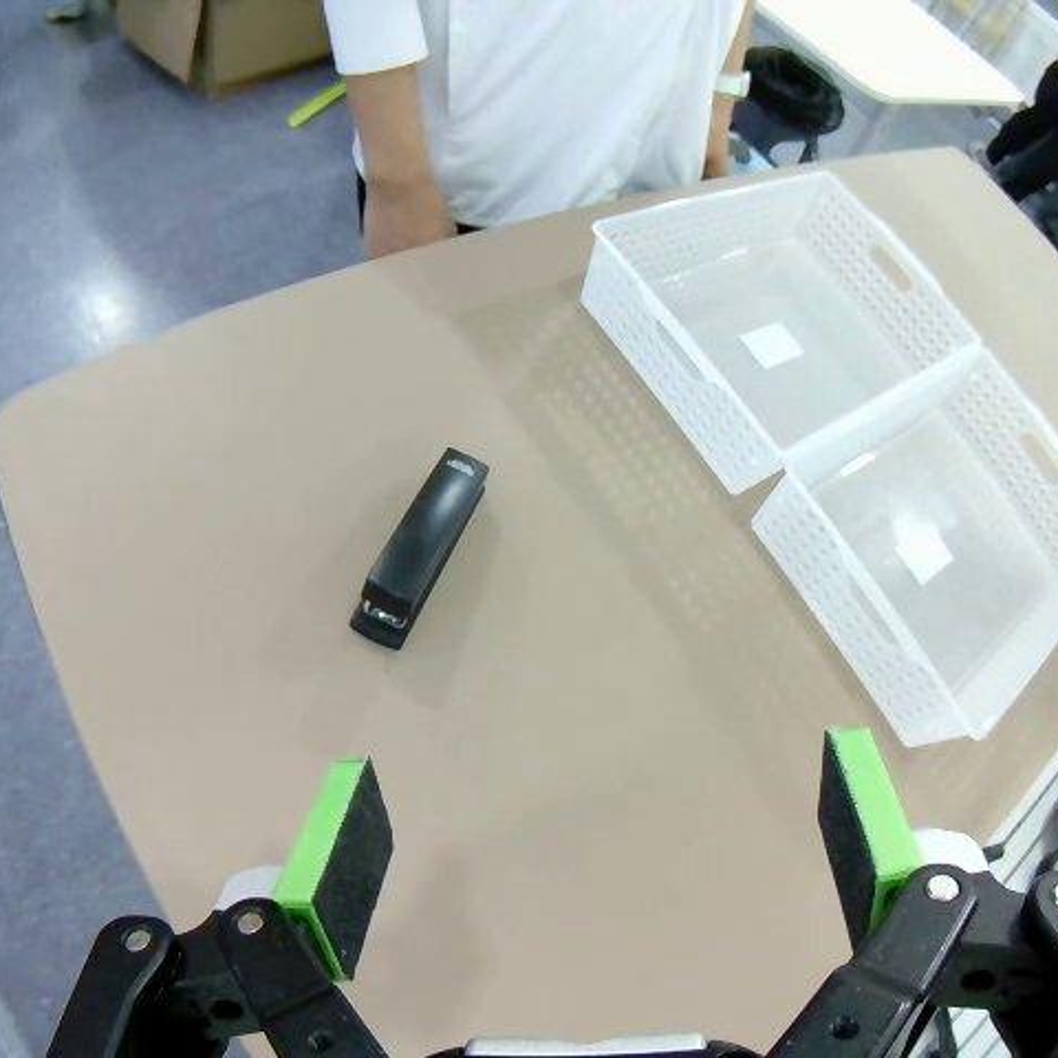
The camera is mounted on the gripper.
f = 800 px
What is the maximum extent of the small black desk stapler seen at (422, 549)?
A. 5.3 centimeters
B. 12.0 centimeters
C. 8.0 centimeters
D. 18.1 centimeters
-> B
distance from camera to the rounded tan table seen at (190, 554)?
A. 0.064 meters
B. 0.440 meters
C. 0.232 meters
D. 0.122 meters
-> B
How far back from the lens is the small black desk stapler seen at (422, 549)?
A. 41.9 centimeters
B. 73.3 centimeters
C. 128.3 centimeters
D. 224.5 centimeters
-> A
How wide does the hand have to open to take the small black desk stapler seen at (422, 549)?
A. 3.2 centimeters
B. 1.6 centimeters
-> A
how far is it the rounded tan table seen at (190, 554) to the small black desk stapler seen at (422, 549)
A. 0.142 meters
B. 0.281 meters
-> A
